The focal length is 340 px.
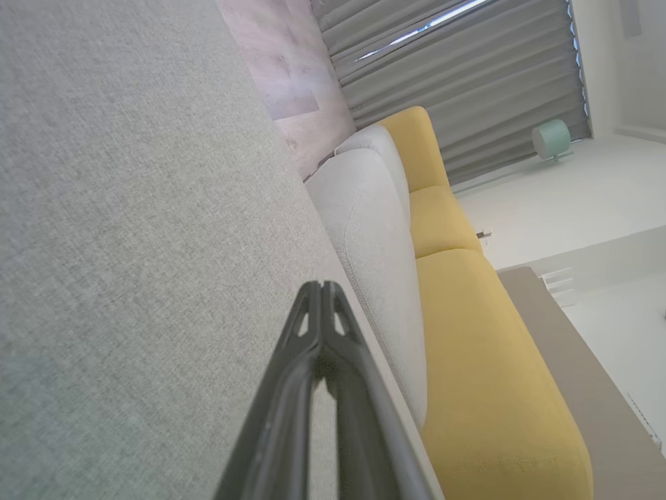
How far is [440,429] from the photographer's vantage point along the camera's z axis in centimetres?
84.0

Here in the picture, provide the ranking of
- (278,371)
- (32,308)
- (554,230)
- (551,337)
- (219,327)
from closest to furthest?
(278,371)
(32,308)
(219,327)
(551,337)
(554,230)

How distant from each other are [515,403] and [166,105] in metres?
0.97

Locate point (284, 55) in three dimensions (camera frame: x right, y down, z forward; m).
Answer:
(-0.263, -1.058, 1.863)

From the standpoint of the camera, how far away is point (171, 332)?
0.479ft

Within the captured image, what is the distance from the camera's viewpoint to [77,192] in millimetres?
127

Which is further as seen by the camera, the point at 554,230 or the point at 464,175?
the point at 464,175

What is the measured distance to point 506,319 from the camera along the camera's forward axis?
1159 millimetres

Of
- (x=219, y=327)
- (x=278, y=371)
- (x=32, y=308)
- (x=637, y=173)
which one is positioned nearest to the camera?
(x=278, y=371)

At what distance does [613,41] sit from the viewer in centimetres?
292.2

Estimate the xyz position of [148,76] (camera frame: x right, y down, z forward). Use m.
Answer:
(-0.103, -0.097, 0.187)

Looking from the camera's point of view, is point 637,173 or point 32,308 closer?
point 32,308

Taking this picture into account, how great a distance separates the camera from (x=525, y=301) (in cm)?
164.6

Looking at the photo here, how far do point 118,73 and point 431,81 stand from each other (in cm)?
364.2

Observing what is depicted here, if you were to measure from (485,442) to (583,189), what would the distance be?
7.619 ft

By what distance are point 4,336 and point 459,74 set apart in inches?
149.44

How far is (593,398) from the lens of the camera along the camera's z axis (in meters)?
1.09

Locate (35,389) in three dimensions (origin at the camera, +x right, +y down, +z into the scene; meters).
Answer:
(-0.092, 0.043, 0.096)

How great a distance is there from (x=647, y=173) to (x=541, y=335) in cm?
171.2

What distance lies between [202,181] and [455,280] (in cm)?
138.6

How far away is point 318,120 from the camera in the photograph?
2.14 metres

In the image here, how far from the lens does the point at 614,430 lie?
0.97m

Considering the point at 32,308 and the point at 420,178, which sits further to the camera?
the point at 420,178
